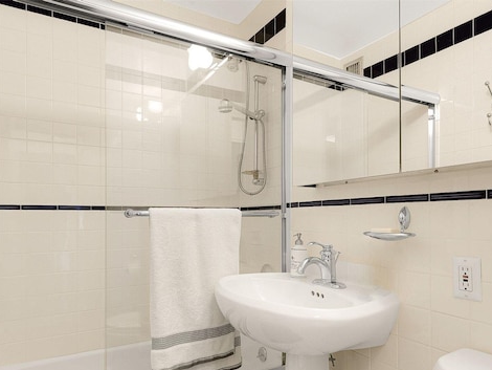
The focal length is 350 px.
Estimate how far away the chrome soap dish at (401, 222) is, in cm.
107.7
